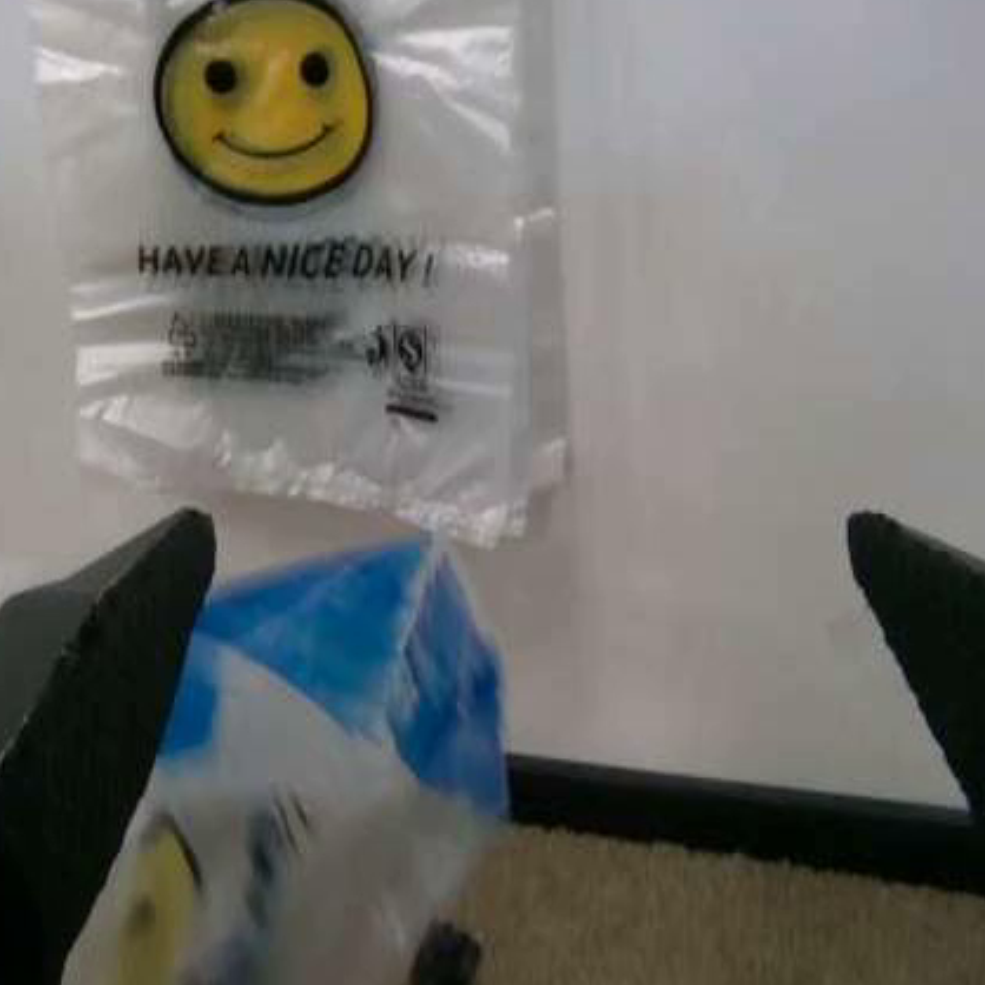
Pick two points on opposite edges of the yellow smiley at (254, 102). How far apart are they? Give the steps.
Real size ~ 12.4 cm
Endpoints: (165, 138), (362, 59)
Size in pixels = sqrt((362 - 165)**2 + (138 - 59)**2) = 212 px
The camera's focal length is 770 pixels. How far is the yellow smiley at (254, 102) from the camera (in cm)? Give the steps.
Depth = focal length * real size / size in pixels = 770 * 12.4 / 212 = 45.0 cm
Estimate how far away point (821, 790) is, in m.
0.531
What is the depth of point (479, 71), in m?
0.389
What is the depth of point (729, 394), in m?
0.449
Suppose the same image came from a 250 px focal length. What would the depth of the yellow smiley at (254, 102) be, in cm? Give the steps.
Depth = focal length * real size / size in pixels = 250 * 12.4 / 212 = 14.6 cm
